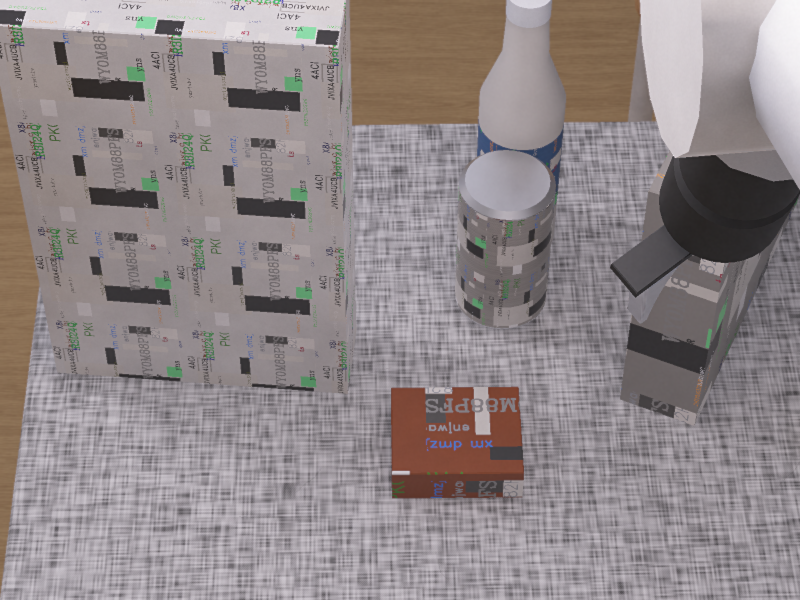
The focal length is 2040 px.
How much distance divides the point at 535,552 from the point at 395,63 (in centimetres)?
164.1

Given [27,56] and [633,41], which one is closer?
[27,56]

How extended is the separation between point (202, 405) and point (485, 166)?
0.256 metres

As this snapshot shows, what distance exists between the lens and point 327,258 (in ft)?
4.311

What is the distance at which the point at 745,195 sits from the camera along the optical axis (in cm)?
81.9

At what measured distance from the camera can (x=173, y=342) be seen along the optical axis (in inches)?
54.87

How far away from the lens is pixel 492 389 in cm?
138.6

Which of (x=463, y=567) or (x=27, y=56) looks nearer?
(x=27, y=56)

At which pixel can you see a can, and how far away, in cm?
[504, 238], 138.1 cm

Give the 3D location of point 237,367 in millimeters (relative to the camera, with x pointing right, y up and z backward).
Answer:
(-112, -47, -1408)

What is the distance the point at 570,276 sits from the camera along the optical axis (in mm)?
1492

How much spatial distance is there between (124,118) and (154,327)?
0.197 meters

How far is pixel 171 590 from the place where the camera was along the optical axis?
1315mm

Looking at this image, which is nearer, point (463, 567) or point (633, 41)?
point (463, 567)

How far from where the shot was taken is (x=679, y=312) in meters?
1.326

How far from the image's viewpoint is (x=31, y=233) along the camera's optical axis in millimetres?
1322

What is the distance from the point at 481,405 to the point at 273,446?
14.5 cm

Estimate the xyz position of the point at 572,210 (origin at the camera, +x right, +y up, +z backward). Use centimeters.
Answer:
(13.0, 6.7, -153.5)
